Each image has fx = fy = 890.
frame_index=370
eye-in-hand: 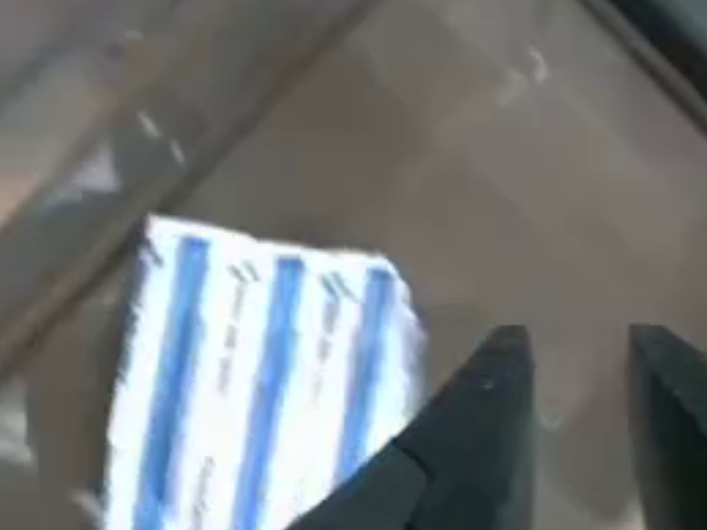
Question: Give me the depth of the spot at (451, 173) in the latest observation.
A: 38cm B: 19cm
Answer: B

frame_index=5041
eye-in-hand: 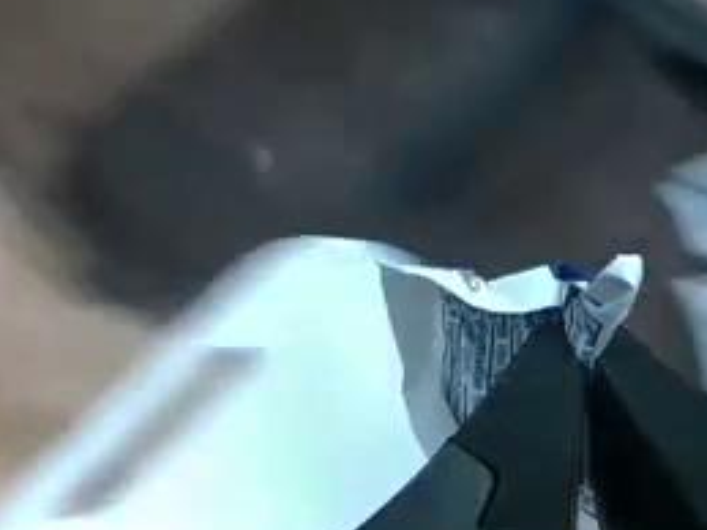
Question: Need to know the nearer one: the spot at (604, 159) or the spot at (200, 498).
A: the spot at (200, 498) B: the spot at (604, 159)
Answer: A

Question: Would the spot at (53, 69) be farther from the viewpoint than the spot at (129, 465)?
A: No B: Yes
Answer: B

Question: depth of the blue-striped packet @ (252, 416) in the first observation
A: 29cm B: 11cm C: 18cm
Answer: C

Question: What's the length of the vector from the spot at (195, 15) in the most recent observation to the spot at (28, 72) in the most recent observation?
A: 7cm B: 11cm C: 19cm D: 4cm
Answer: A

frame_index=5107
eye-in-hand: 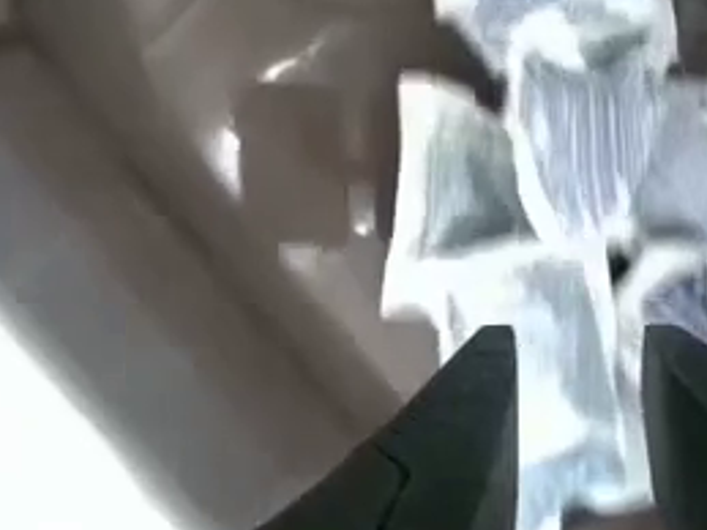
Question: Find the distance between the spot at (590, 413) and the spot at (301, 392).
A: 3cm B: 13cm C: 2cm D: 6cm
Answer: D

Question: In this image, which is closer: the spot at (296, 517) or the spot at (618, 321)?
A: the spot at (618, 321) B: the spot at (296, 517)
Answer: B

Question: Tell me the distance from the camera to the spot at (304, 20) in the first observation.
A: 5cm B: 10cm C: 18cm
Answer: C

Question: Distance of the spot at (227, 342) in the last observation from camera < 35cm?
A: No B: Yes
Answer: B

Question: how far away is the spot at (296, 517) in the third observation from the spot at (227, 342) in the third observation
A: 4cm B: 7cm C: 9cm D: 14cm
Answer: D

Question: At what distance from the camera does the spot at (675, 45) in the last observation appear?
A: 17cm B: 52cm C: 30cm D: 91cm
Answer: A

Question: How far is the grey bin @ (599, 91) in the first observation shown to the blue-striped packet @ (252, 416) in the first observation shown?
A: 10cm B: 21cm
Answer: A

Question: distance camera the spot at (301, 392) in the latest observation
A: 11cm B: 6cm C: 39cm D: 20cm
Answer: D

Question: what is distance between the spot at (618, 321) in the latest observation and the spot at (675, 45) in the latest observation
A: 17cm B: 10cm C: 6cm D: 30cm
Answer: C

